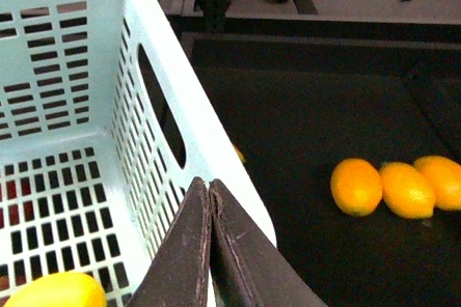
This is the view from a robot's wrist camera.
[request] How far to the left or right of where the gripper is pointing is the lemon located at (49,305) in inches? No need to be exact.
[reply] Left: 4 inches
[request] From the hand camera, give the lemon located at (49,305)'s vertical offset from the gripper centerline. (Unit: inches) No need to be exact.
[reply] Down: 7 inches
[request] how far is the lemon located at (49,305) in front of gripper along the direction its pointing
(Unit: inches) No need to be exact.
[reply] About 4 inches
